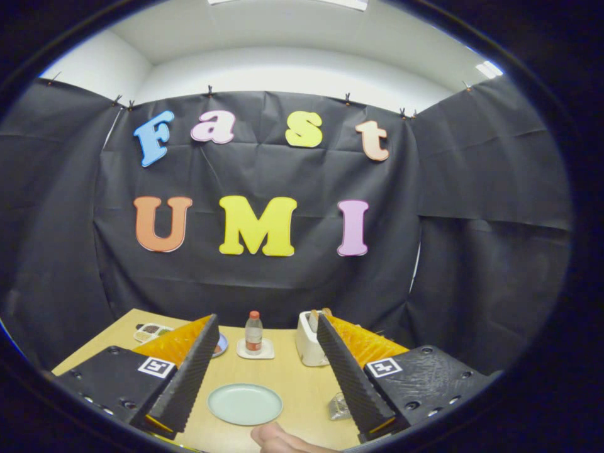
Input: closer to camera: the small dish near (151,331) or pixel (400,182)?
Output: the small dish near (151,331)
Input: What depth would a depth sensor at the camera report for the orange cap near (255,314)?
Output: about 572 mm
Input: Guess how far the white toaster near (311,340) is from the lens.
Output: about 533 mm
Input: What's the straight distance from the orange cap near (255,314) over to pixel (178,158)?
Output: about 883 mm
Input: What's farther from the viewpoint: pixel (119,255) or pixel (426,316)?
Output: pixel (426,316)
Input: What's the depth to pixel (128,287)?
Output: about 731 mm
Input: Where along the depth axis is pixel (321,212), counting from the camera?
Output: about 973 mm
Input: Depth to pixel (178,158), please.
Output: about 812 mm
